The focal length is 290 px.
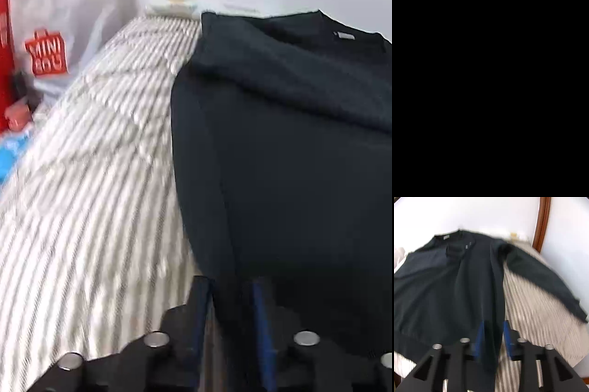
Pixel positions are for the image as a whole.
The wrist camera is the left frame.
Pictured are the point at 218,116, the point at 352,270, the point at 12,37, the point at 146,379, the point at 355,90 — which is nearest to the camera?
the point at 146,379

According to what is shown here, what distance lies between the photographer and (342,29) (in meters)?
0.439

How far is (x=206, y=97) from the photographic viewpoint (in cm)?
25.3

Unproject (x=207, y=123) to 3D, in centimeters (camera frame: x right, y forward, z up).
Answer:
(0.8, 22.6, 5.9)

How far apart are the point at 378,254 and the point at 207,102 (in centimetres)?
19.2

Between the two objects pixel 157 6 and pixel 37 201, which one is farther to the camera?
pixel 157 6

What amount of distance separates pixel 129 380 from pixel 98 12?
0.554m

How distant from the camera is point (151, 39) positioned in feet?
1.267

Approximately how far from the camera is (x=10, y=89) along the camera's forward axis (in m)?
0.432

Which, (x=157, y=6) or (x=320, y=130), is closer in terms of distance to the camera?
(x=320, y=130)

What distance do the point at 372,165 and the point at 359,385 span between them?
0.219m

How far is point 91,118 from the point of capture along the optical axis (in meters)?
0.243

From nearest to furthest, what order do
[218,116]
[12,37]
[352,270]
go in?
[352,270] → [218,116] → [12,37]

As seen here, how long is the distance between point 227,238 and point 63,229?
0.105 metres

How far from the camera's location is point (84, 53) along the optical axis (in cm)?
45.2

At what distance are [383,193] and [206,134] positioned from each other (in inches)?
6.10

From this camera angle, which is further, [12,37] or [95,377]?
[12,37]

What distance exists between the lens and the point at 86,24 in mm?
417

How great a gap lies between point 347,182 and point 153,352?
19.5 centimetres

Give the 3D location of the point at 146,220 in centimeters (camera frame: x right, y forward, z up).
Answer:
(-3.2, 18.1, -1.5)

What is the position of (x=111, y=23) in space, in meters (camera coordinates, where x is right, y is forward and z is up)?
(-0.171, 0.451, 0.328)

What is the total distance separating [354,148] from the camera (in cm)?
23.4

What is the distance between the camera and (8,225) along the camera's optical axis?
6.38 inches
